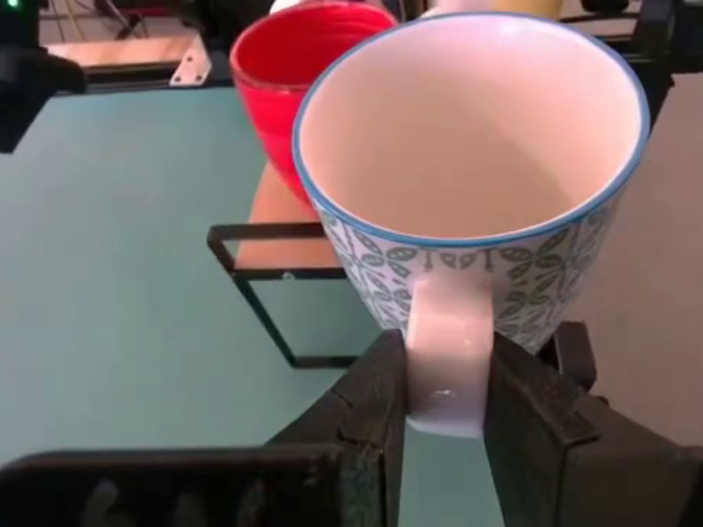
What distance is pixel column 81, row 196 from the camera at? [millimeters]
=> 585
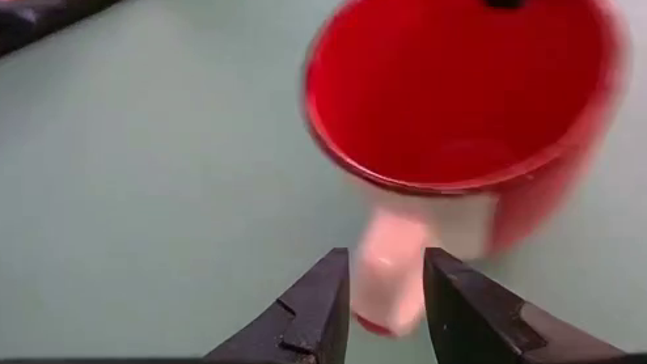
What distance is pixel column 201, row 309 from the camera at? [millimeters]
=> 222
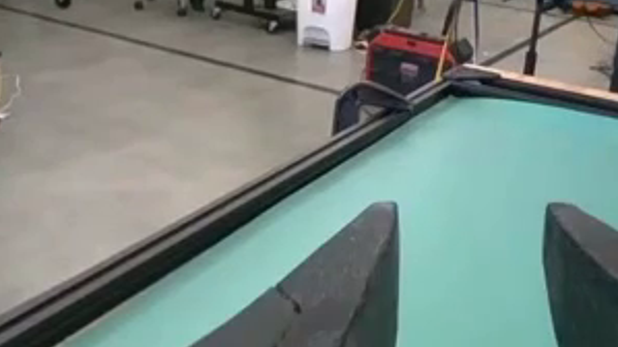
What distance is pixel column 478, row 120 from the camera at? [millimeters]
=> 710
